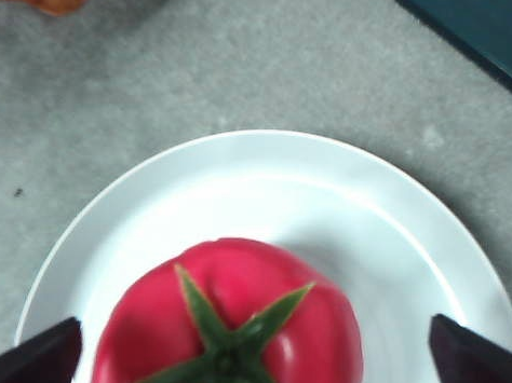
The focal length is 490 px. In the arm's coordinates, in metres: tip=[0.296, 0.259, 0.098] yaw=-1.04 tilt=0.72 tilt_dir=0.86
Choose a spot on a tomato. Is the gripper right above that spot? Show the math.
Tomato: at (310, 355)
Going straight down, the gripper lands at: (259, 331)
Error right in the image ≈ 0.012 m
Error up in the image ≈ -0.006 m
Image right, in the arm's axes = (cos(yaw), sin(yaw)) = (cos(-1.04), sin(-1.04)) = (0.506, -0.862)
Image up, in the arm's axes = (-sin(yaw), cos(yaw)) = (0.862, 0.506)
Move = error right × image right + error up × image up = 0.012 × (0.506, -0.862) + (-0.006) × (0.862, 0.506) = (0.001, -0.013) m
Goal = tip + move = (0.296, 0.259) + (0.001, -0.013) = (0.297, 0.246) m
Length of the move = √(0.001² + (-0.013)²) = 0.013 m
Lined up (within 0.02 m)? 0.013 < 0.02, so yes
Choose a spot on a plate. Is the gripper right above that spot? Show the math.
Plate: at (310, 194)
Going straight down, the gripper lands at: (259, 331)
Error right in the image ≈ 0.005 m
Error up in the image ≈ 0.058 m
Image right, in the arm's axes = (cos(yaw), sin(yaw)) = (cos(-1.04), sin(-1.04)) = (0.506, -0.862)
Image up, in the arm's axes = (-sin(yaw), cos(yaw)) = (0.862, 0.506)
Move = error right × image right + error up × image up = 0.005 × (0.506, -0.862) + 0.058 × (0.862, 0.506) = (0.053, 0.025) m
Goal = tip + move = (0.296, 0.259) + (0.053, 0.025) = (0.349, 0.284) m
Length of the move = √(0.053² + 0.025²) = 0.059 m
Lined up (within 0.02 m)? 0.059 ≥ 0.02, so no
